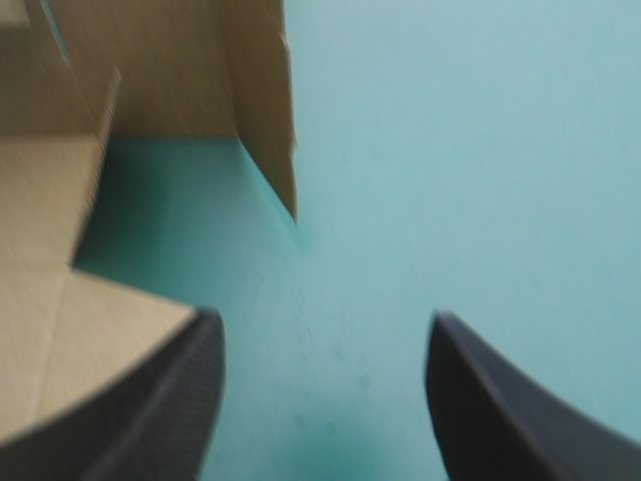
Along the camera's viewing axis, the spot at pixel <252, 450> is 286 mm out.
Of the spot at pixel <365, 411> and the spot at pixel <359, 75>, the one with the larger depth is the spot at pixel <359, 75>.
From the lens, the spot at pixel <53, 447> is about 65 mm away.
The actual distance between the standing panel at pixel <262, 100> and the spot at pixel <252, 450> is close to 200 mm.
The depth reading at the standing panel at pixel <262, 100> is 282 mm.
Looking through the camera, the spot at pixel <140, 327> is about 313 mm away.
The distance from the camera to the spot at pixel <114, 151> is 367 mm.
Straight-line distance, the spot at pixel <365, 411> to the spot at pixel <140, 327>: 148 mm.
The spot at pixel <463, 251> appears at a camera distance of 333 mm.
